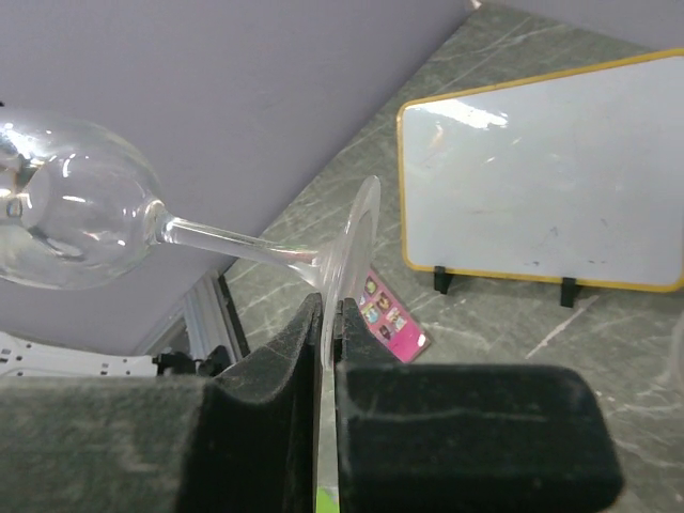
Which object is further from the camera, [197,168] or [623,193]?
[197,168]

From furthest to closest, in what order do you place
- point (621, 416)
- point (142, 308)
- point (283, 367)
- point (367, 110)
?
point (142, 308), point (367, 110), point (621, 416), point (283, 367)

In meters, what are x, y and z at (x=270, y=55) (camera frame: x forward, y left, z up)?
(0.674, 0.128, 0.320)

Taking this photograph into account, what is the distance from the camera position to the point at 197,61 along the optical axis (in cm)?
63.5

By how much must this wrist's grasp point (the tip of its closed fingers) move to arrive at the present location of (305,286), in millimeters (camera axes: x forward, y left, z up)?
(548, 71, -39)

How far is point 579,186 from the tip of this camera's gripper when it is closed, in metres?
0.36

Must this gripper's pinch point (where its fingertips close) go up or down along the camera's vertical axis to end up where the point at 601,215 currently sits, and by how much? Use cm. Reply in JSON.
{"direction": "up", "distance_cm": 5.4}

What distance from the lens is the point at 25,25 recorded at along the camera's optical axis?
529 mm

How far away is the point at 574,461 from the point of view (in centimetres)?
2.9

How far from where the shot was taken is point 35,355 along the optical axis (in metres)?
0.49

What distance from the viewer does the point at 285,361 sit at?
0.09 meters

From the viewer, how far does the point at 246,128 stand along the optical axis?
73.0 cm

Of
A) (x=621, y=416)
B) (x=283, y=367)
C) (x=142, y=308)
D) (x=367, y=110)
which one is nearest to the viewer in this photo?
(x=283, y=367)

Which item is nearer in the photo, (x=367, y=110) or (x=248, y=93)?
(x=248, y=93)

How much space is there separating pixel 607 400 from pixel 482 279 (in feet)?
0.60

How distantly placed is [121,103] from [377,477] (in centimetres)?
73.0

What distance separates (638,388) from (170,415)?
18.18 inches

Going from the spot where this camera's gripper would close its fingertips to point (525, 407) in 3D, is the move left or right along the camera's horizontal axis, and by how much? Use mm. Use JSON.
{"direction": "right", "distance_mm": 17}

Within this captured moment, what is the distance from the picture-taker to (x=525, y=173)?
0.44 metres

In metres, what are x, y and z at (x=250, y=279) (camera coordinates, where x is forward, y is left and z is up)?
(0.792, 0.187, -0.049)

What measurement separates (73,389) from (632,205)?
0.46m

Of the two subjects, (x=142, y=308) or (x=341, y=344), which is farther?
(x=142, y=308)

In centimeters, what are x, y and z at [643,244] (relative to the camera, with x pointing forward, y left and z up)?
(38.6, -27.3, 0.9)

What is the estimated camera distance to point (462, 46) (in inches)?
28.14

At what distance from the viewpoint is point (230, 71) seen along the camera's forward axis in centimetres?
66.3

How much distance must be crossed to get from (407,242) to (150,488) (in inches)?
20.82

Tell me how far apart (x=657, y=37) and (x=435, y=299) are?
16.17 inches
